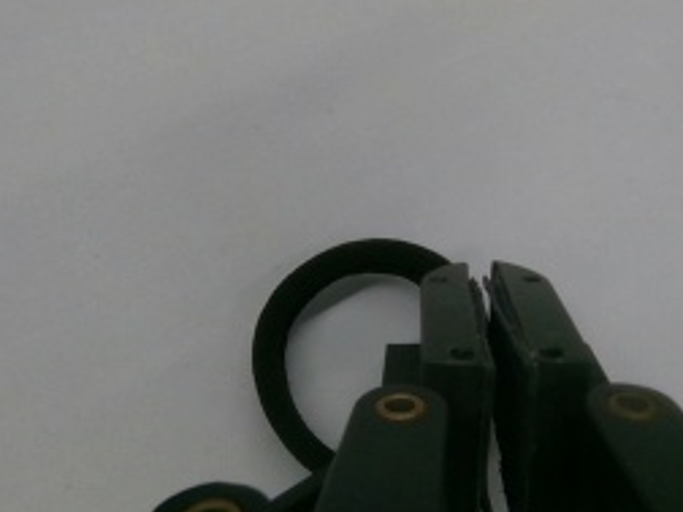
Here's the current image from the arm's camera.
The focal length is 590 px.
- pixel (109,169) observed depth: 5.6 in
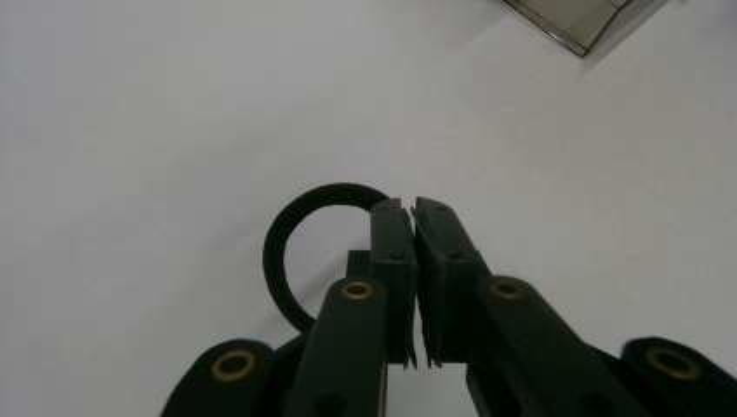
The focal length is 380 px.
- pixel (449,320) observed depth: 2.9 in
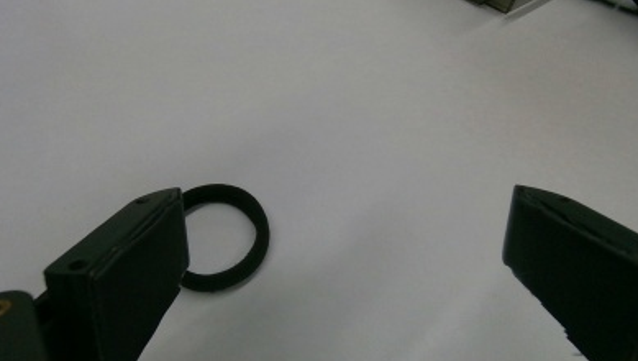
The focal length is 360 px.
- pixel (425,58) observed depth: 9.4 in
